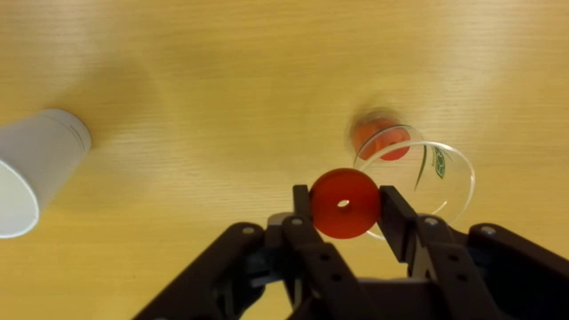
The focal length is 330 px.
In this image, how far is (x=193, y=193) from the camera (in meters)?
0.383

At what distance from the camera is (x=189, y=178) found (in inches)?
14.68

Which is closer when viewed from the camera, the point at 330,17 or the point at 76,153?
the point at 330,17

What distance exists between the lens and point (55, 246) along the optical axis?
430 millimetres

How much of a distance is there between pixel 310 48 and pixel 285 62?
26 mm

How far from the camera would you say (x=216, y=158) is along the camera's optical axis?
35.9cm

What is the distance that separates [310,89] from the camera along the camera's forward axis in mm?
318

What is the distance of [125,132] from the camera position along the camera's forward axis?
1.126 ft

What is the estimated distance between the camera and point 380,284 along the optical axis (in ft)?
0.311

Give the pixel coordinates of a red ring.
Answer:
(346,225)

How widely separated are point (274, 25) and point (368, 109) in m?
0.122

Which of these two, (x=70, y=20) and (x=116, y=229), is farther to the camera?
(x=116, y=229)

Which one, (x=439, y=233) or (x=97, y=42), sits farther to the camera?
(x=97, y=42)

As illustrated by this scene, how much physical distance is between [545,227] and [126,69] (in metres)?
0.512

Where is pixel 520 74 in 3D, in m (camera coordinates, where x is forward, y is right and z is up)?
(0.309, 0.222, 0.083)

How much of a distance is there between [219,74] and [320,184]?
19.4 cm

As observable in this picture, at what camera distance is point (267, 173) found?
36.9cm

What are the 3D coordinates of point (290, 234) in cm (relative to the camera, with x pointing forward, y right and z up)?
(11.8, 0.2, -2.6)
